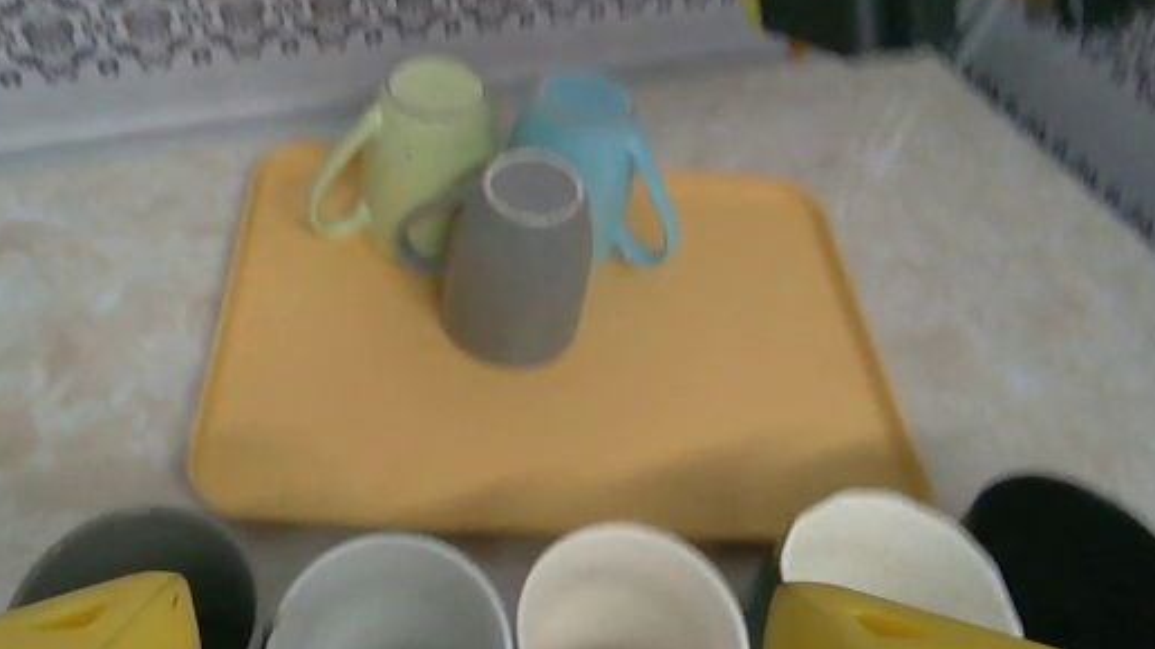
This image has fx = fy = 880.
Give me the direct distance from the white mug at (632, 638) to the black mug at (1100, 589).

199 mm.

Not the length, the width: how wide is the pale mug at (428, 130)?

59 mm.

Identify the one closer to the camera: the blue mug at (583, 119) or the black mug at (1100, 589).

The black mug.

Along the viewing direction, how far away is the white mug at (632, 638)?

352 mm.

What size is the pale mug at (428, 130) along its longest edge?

132 mm.

